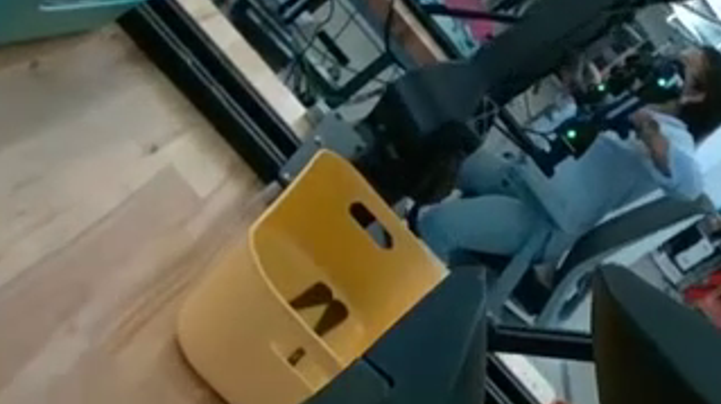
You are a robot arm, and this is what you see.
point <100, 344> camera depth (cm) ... 39.4
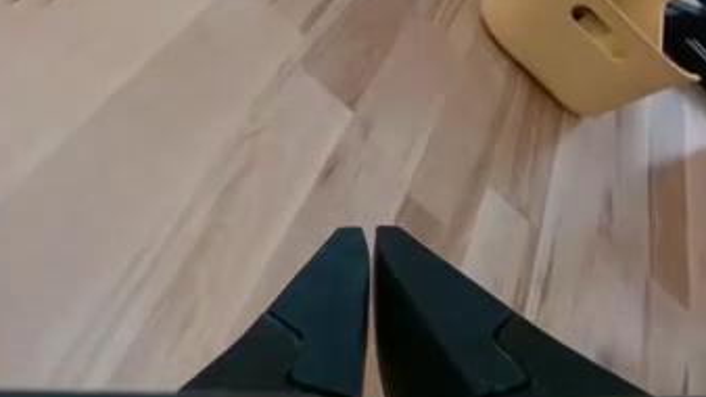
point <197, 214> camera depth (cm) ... 26.5
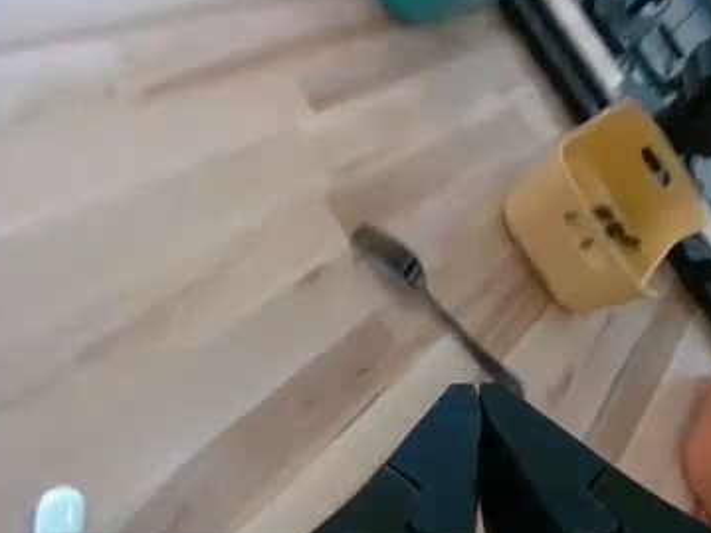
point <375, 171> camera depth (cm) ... 47.4
